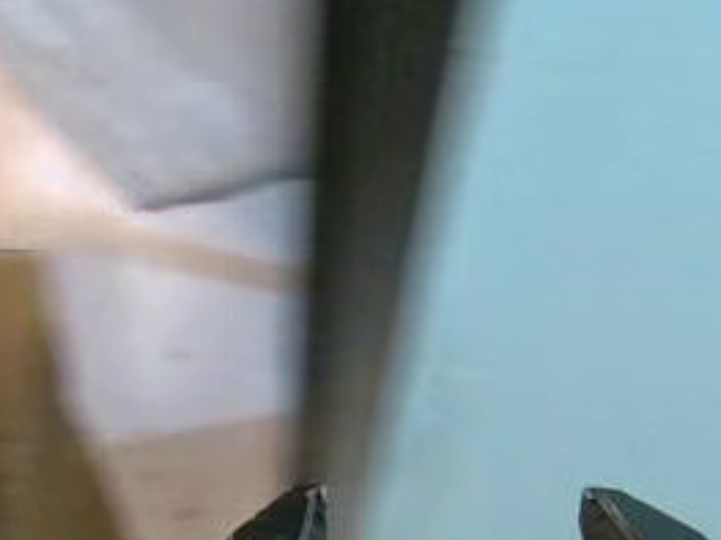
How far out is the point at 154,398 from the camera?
2.693ft

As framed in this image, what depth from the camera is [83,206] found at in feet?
2.998

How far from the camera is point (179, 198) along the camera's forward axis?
0.737m

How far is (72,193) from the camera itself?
92.0 cm

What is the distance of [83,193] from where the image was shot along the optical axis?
0.920 meters
